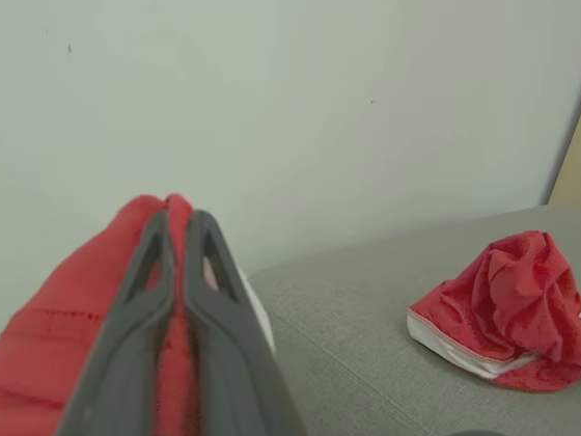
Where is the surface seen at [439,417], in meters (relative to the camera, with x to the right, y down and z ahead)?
(0.140, 0.191, 0.520)

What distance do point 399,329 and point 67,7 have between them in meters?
0.517

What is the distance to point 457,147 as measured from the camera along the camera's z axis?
1.157 m

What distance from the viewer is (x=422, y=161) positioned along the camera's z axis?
3.578 feet

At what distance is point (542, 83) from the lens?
130.8 cm

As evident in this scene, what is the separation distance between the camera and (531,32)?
1.170m

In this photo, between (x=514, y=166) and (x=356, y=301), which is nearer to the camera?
(x=356, y=301)

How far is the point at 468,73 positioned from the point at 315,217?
429 mm

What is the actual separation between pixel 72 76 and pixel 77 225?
191 millimetres

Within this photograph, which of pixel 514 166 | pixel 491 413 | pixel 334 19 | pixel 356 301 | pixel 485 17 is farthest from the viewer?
pixel 514 166

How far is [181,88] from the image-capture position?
64.2 centimetres

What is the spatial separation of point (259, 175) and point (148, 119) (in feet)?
0.751

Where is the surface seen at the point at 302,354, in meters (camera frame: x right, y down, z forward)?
(0.013, 0.156, 0.595)

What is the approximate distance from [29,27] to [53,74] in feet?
0.183

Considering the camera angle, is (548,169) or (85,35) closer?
(85,35)

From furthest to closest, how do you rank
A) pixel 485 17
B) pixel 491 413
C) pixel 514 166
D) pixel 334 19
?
pixel 514 166 → pixel 485 17 → pixel 334 19 → pixel 491 413

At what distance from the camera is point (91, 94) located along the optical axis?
0.559 metres

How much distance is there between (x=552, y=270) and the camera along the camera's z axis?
55.2 cm

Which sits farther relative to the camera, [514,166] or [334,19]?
[514,166]

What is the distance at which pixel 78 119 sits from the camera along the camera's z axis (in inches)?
21.98

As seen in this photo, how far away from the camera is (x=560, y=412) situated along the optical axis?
0.534 metres

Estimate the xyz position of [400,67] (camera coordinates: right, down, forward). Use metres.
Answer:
(0.188, -0.262, 0.926)

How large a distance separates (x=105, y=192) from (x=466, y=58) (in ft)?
2.470
